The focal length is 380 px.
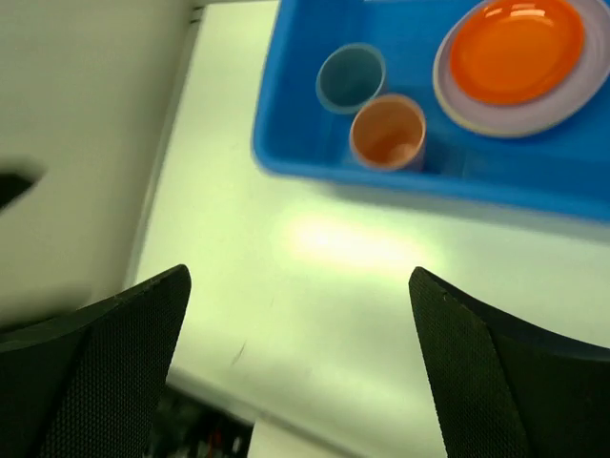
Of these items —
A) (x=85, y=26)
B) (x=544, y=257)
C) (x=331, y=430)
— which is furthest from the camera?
(x=85, y=26)

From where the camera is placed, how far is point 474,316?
94 millimetres

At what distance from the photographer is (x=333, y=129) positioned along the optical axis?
593 millimetres

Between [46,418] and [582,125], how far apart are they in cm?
57.8

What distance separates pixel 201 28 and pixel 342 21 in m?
0.316

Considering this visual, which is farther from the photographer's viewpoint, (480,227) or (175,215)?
(175,215)

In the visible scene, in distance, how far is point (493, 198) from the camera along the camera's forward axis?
0.368m

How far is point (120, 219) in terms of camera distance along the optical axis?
741mm

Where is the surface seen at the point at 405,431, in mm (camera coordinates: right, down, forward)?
(125, 278, 502)

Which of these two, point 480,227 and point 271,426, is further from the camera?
point 271,426

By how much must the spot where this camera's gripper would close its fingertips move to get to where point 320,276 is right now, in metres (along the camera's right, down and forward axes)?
(0.017, 0.057, 0.427)

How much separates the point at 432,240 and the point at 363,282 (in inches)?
4.52

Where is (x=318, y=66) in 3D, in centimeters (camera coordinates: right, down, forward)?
(0.8, -23.8, 55.5)

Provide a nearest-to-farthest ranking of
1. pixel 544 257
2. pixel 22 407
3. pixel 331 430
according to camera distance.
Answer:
pixel 22 407
pixel 544 257
pixel 331 430

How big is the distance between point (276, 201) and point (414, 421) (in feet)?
1.249

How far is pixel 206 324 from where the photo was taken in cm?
64.5

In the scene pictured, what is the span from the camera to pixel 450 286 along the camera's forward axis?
121 millimetres

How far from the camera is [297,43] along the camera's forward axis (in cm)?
50.4

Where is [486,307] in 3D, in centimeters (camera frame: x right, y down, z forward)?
(4.5, 2.1, 9.7)

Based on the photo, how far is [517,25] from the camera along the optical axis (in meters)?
0.480

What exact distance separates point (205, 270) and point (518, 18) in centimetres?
60.1

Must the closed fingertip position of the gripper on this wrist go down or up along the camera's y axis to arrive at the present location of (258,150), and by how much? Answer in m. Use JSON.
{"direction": "up", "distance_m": 0.116}

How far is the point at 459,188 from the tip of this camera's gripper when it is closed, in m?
0.283

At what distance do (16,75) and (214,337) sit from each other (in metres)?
0.495

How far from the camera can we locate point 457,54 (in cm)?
50.3

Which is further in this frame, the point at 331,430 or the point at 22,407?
the point at 331,430

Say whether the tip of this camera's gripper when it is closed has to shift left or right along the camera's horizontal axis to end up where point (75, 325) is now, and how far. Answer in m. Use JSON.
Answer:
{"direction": "left", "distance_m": 0.050}
